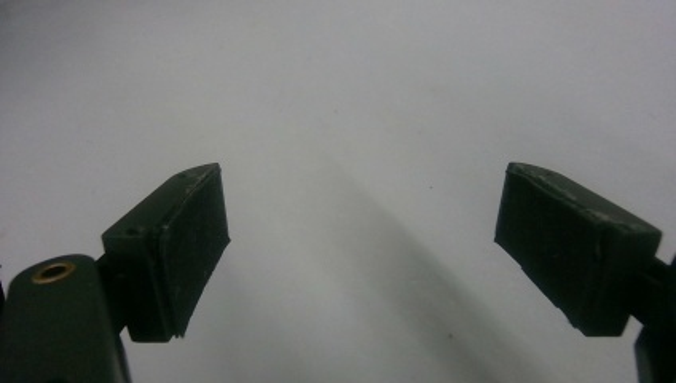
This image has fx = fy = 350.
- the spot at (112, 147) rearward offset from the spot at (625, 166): 6 centimeters
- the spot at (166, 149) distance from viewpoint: 20 centimeters
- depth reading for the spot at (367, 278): 14 centimeters
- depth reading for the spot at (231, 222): 17 centimeters
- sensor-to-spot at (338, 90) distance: 20 centimeters
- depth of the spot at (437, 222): 15 centimeters
